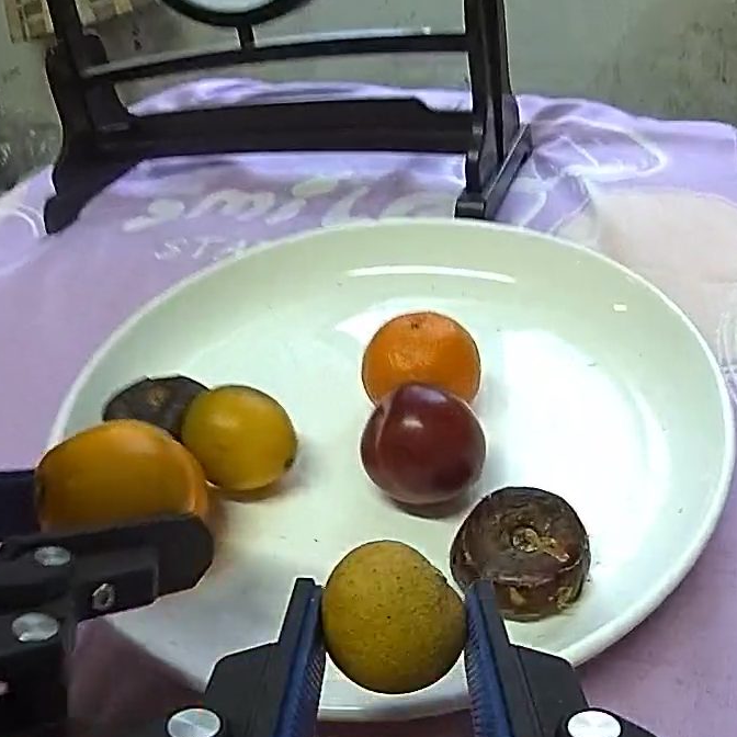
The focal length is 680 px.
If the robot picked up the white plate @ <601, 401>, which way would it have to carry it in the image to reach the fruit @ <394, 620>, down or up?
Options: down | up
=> down
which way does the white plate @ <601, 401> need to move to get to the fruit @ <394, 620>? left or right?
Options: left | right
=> left
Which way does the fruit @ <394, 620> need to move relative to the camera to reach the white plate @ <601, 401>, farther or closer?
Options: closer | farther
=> farther
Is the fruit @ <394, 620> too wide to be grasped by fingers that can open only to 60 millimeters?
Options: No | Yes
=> No
